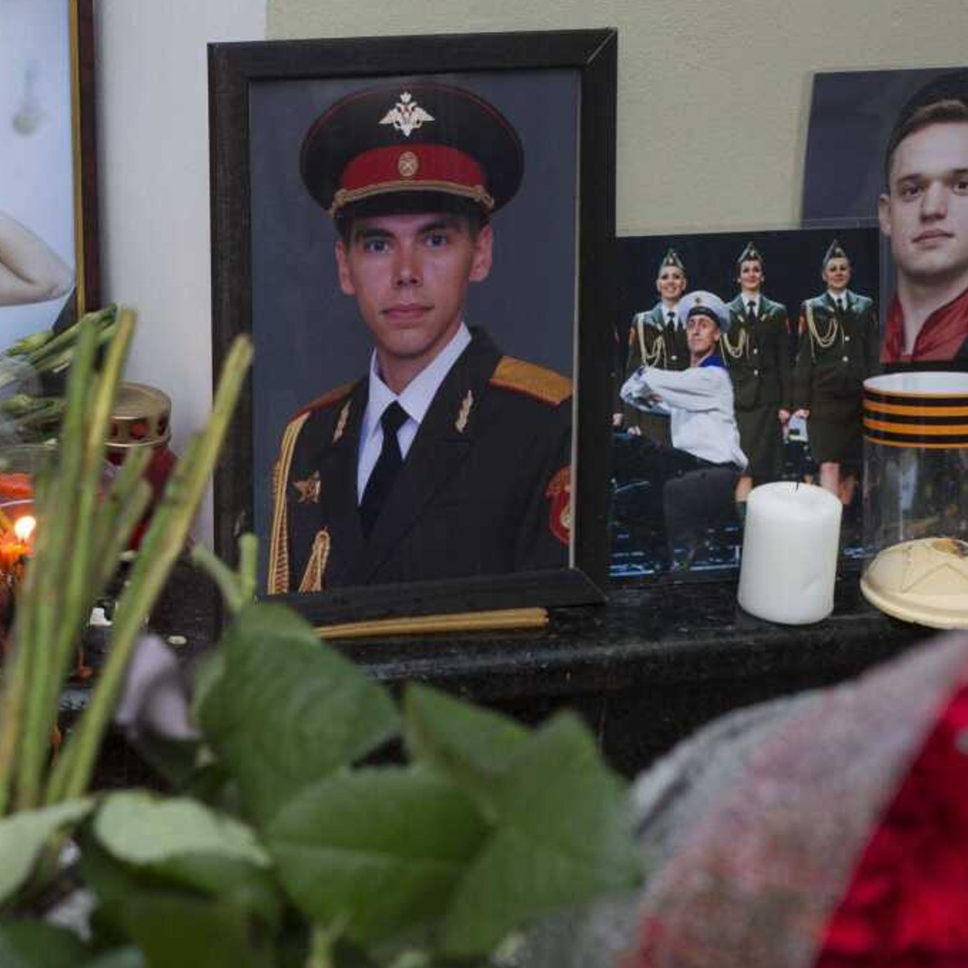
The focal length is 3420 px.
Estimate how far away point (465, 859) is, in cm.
105.2
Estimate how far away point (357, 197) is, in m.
1.901
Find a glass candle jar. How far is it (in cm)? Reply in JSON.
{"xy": [942, 497], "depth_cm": 195.1}
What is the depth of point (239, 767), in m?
1.086
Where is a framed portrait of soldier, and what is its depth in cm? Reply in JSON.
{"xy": [419, 318], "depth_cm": 192.0}
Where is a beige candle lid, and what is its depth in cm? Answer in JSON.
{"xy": [942, 584], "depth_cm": 192.5}
